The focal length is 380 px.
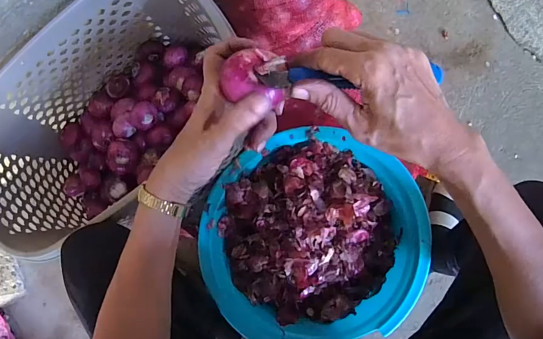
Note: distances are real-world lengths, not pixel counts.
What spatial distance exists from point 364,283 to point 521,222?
19.41 inches

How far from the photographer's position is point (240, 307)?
65.9cm

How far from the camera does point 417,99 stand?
0.834 ft

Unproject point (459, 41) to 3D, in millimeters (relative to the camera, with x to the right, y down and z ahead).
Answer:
(459, -311, 815)

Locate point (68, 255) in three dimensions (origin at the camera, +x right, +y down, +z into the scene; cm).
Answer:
(-23.1, 9.8, 38.7)

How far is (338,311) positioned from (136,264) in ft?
1.616

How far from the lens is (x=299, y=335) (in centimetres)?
64.9

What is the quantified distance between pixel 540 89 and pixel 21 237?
45.28 inches

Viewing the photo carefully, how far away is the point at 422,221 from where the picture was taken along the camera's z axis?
24.10 inches

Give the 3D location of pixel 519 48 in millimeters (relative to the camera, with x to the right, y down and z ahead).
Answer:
(638, -311, 794)

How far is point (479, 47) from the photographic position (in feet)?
2.668

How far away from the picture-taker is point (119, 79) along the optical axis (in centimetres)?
66.6

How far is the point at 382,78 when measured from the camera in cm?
25.5

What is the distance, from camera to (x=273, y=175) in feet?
2.206

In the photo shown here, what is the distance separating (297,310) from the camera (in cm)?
68.9

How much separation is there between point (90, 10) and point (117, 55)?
0.480 feet

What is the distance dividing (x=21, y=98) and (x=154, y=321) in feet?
1.553

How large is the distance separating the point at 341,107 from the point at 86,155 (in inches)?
23.95
